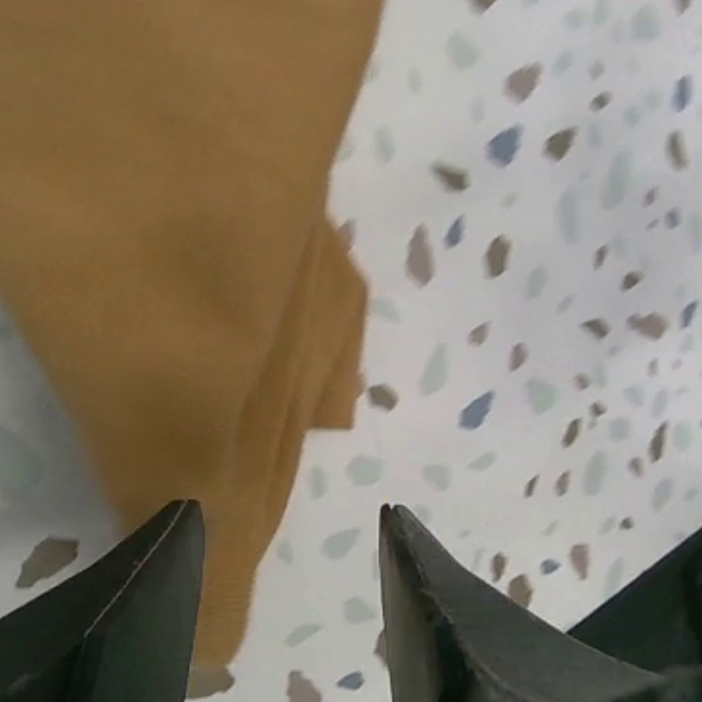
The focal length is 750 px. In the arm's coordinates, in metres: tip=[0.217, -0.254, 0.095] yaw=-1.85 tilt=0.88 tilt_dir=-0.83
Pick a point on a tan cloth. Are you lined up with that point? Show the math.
Tan cloth: pixel (140, 90)
Where the gripper would land if it went straight down: (160, 455)
Gap right in the image ≈ -0.004 m
Gap up in the image ≈ 0.097 m
Image right, in the arm's axes = (cos(yaw), sin(yaw)) = (cos(-1.85), sin(-1.85)) = (-0.276, -0.961)
Image up, in the arm's axes = (-sin(yaw), cos(yaw)) = (0.961, -0.276)
Move = gap right × image right + gap up × image up = -0.004 × (-0.276, -0.961) + 0.097 × (0.961, -0.276) = (0.094, -0.023) m
New position = tip + move = (0.217, -0.254) + (0.094, -0.023) = (0.311, -0.277) m
Distance to move = √(0.094² + (-0.023)²) = 0.097 m
Lined up (within 0.02 m)? 0.097 ≥ 0.02, so no
